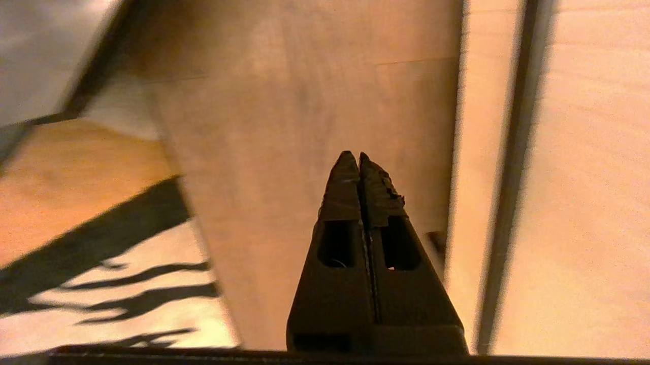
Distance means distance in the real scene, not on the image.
Point x=626, y=232 and point x=40, y=234 are 78.3 centimeters apart.
Point x=314, y=67 and point x=86, y=330 are 69.3 centimeters apart.
Point x=32, y=47 and point x=558, y=197 are 44.5 centimeters apart.
From where the picture was taken, point x=558, y=197 is about 26.2 centimeters away.
In terms of distance to the camera, between point x=314, y=67 and point x=32, y=47 the larger belongs to point x=314, y=67.
The depth of point x=254, y=222 is 60.6 centimeters.
The distance from the camera to point x=626, y=232 comes out to 21.1 centimeters.
Comparing how far point x=86, y=330 and point x=40, y=234 are from the camera, the nearer is point x=40, y=234.
